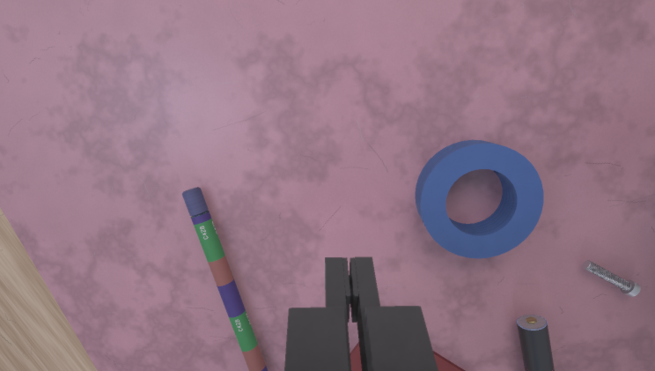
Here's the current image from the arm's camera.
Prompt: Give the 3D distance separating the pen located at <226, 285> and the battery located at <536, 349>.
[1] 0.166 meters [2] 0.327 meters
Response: 1

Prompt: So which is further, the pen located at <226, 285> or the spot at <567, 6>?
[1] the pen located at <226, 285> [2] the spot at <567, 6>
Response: 1

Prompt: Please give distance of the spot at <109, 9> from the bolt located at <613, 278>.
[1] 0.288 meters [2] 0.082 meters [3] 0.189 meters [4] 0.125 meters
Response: 1

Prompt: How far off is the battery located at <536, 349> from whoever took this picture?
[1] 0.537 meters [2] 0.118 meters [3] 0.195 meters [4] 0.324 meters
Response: 3

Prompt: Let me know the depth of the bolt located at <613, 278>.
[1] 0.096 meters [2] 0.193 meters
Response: 2

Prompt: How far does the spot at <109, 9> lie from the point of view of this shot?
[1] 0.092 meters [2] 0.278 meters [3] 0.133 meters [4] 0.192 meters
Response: 4

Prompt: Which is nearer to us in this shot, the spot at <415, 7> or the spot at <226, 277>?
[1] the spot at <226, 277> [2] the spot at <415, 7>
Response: 2

